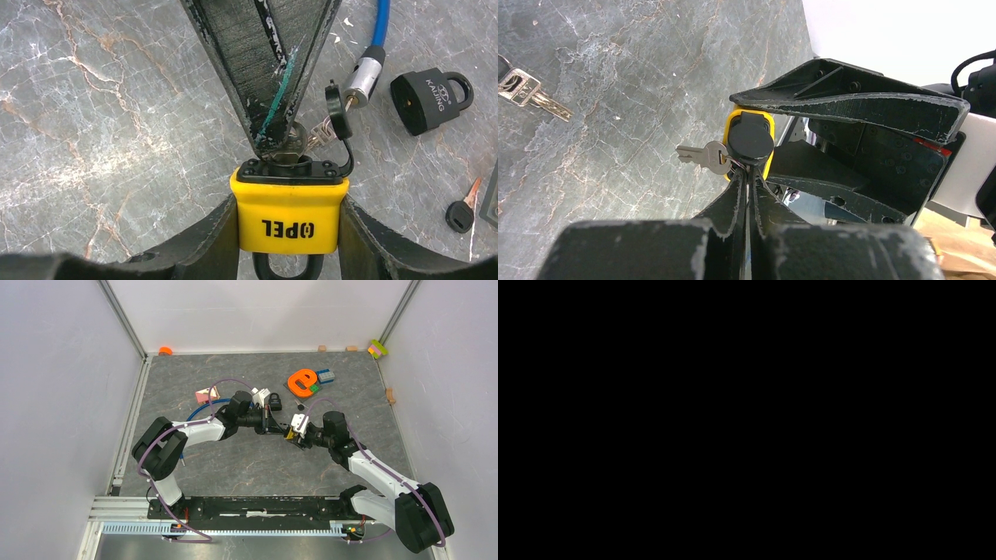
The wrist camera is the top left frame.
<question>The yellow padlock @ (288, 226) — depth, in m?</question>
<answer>Roughly 0.127m from the viewpoint.</answer>
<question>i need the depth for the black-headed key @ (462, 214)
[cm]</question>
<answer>Around 28.2cm.</answer>
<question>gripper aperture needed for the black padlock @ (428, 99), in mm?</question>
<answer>Looks like 51mm.</answer>
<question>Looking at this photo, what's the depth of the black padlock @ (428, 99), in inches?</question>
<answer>Its depth is about 10.7in.</answer>
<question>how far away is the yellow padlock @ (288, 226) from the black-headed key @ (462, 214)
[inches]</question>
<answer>About 8.8in, straight-line.</answer>
